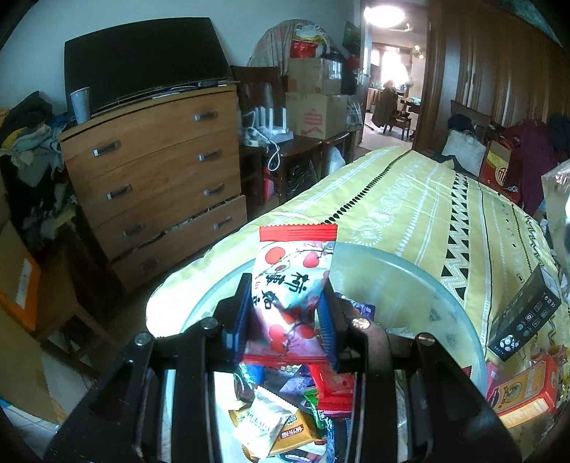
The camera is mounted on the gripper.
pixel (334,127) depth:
143.1 cm
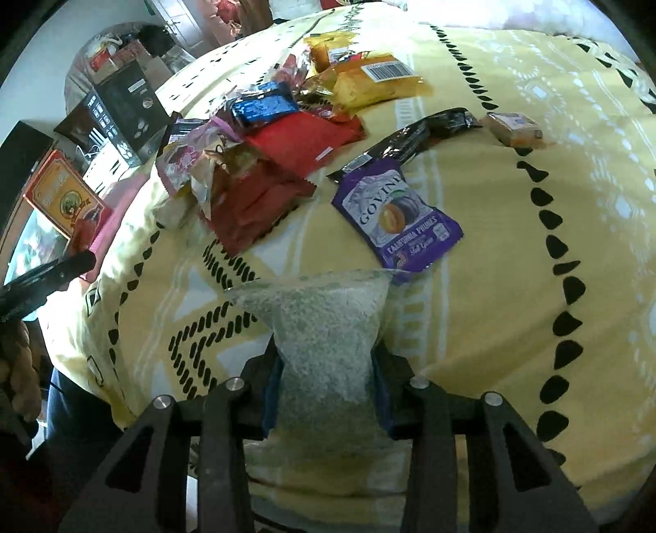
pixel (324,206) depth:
15.2 cm
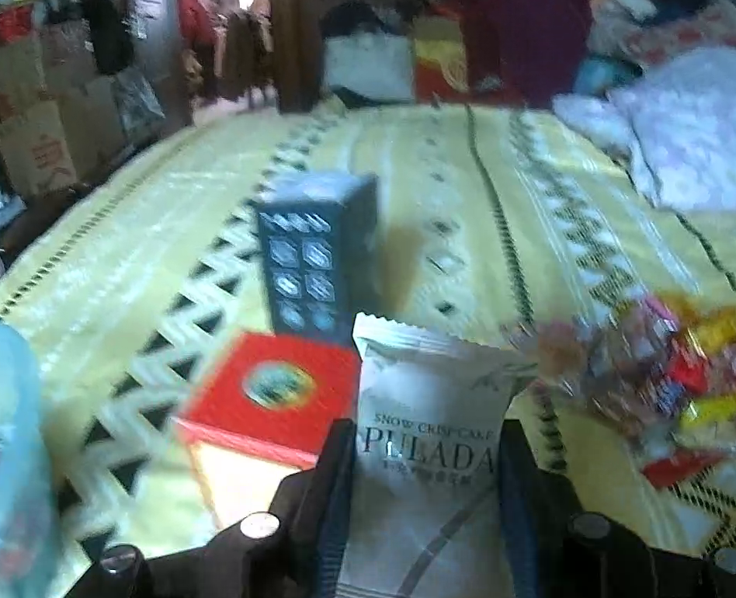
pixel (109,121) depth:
157.0 cm
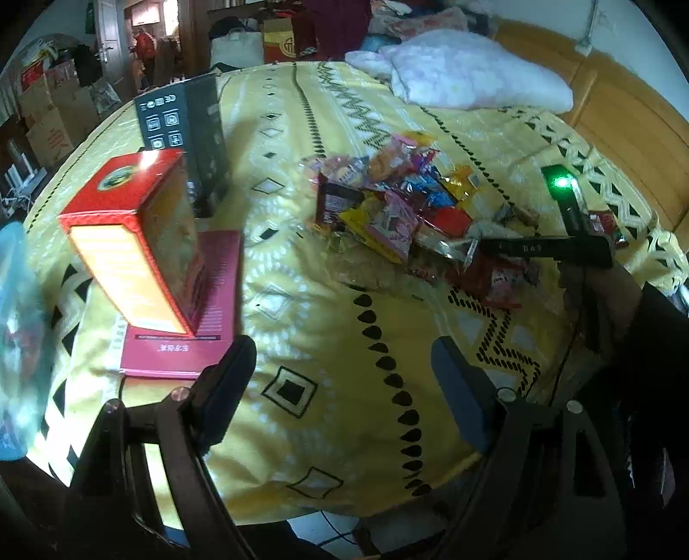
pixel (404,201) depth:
30.0 cm
